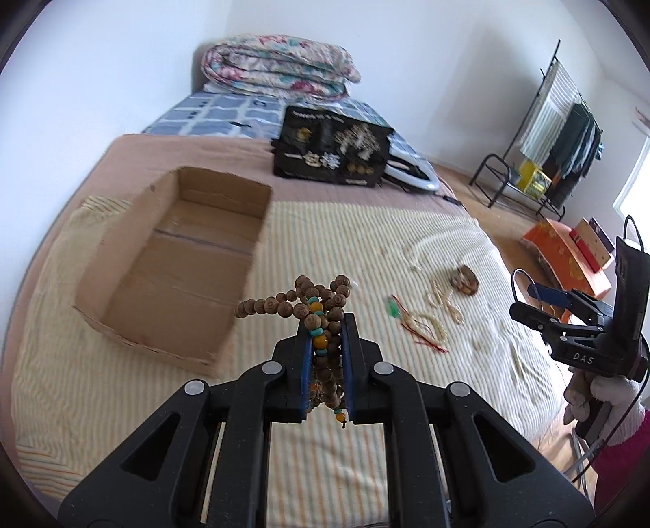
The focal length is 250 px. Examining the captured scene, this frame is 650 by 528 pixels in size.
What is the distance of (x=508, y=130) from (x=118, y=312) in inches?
107.89

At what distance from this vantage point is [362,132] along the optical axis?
45.6 cm

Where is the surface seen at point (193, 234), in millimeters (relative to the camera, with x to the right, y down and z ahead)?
(-182, -30, 312)

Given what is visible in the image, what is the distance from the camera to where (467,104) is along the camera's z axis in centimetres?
151.7

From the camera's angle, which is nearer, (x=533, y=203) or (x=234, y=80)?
(x=234, y=80)

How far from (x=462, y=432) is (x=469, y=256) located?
510mm

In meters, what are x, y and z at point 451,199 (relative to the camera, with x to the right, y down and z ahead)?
(0.360, -0.164, 0.643)

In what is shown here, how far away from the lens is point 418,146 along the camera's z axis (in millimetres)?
1805

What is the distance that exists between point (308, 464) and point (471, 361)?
0.878 ft

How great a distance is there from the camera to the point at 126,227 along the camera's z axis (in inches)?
9.16

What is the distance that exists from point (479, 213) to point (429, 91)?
973 mm

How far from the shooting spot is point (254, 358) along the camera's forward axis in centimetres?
23.9

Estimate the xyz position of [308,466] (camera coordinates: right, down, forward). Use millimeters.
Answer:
(-17, 200, 175)

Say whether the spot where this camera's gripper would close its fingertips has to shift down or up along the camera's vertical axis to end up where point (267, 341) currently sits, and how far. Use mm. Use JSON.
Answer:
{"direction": "down", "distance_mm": 58}

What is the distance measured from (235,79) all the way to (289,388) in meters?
1.217

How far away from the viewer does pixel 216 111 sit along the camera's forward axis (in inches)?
28.68

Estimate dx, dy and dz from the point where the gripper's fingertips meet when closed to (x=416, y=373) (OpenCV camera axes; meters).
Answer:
(0.112, 0.110, 0.142)

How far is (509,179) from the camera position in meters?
1.471

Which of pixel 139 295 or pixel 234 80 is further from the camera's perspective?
pixel 234 80

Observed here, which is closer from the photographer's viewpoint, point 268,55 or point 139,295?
point 139,295

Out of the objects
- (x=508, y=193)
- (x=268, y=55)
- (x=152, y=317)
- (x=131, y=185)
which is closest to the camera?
(x=152, y=317)

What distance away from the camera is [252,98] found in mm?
912

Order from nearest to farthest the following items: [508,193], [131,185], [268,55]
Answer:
[131,185]
[268,55]
[508,193]

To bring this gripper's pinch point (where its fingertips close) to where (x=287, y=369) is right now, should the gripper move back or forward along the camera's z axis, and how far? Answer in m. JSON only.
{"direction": "back", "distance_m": 0.055}

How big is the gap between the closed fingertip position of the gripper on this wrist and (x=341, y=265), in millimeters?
232

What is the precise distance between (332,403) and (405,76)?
191.1cm

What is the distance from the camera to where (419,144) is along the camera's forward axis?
1.802 m
